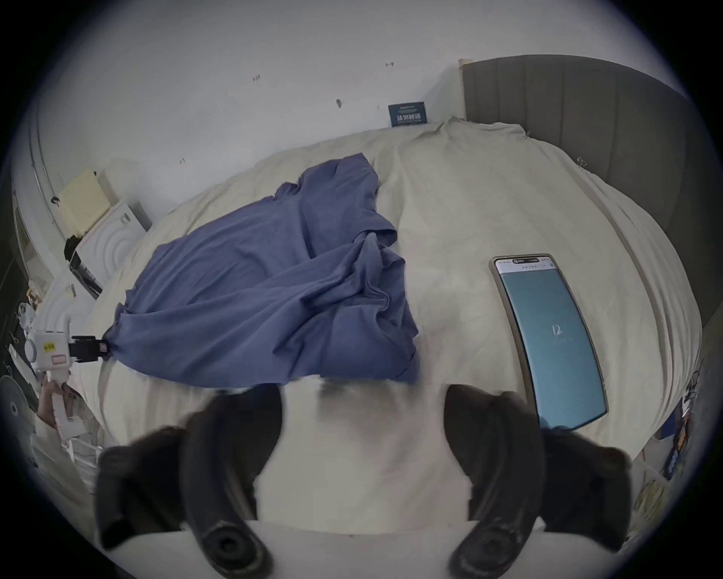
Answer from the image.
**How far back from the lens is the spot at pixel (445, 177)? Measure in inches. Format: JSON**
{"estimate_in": 11.7}

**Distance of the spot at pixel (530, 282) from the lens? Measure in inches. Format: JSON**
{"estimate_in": 6.1}

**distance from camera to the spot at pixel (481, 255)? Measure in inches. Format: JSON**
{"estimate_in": 7.6}

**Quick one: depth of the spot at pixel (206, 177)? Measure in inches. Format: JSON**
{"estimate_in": 36.7}

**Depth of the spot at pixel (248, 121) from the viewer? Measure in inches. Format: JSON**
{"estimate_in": 29.7}

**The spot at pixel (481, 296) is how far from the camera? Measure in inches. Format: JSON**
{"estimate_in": 6.5}

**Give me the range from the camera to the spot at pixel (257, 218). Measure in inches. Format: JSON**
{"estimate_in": 13.2}

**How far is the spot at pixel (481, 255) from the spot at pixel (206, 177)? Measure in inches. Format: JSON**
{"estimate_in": 55.9}

